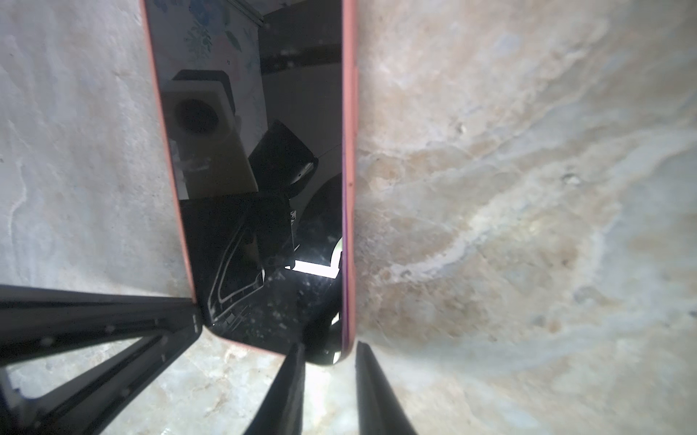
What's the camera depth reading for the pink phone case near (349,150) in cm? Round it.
8
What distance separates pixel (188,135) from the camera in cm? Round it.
9
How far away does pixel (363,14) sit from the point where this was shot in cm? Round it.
7
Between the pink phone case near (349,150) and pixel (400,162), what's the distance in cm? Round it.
2
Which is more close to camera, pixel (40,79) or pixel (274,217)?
pixel (274,217)
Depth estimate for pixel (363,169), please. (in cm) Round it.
9
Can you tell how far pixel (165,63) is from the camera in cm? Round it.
9
